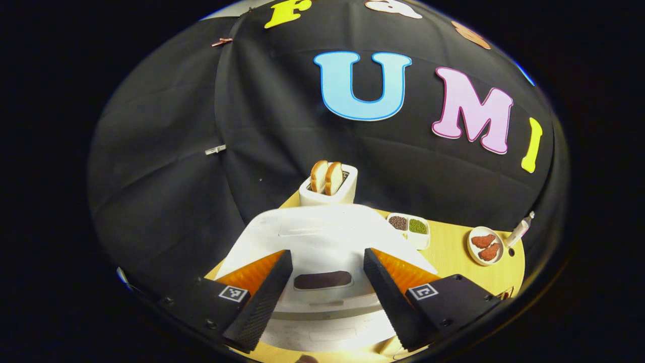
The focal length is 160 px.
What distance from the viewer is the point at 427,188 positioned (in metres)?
0.501

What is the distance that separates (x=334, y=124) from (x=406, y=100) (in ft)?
0.890

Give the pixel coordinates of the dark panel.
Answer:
(322, 279)

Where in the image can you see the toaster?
[326,199]

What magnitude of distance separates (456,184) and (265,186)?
83.5 centimetres

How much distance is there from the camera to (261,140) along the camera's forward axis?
642 mm

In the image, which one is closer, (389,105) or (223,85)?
(389,105)

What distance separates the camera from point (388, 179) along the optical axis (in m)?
0.550

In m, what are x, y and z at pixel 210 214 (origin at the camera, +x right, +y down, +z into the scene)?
(-0.593, 0.176, 0.685)

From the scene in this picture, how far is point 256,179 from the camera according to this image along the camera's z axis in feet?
2.450

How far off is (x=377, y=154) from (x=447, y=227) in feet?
1.341

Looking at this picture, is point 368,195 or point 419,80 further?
point 368,195

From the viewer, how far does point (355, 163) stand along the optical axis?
57.2 cm

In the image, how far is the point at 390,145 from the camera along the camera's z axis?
49.1 cm

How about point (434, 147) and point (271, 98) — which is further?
point (271, 98)

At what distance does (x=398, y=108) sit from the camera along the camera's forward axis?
1.371 feet

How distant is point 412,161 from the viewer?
0.483m

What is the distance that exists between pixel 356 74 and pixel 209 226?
1.021 m

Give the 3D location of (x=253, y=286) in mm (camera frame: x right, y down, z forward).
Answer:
(-48, 80, 82)
